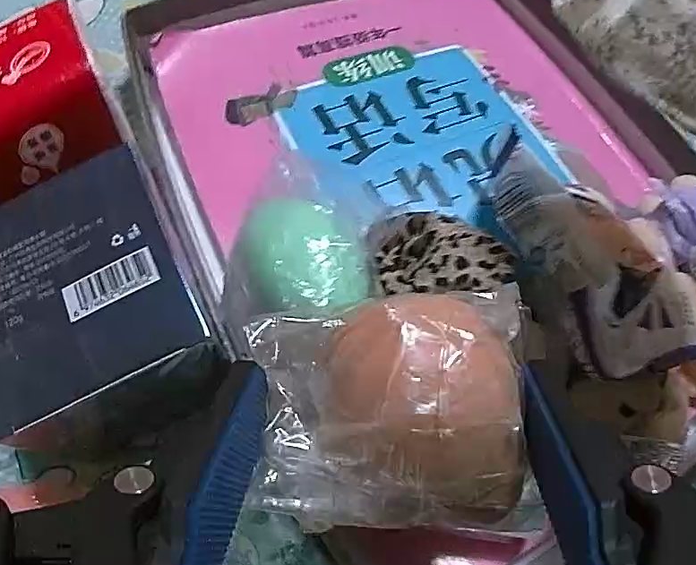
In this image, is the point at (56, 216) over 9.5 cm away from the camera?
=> yep
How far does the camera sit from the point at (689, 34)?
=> Its depth is about 9.1 cm.
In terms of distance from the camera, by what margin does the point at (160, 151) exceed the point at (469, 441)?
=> The point at (160, 151) is farther by 11.6 cm.
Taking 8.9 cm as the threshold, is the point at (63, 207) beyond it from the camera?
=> yep
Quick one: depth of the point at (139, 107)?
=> Roughly 21.7 cm from the viewpoint.
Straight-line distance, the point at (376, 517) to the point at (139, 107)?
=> Just about 19.2 cm.
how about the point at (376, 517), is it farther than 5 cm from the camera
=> yep
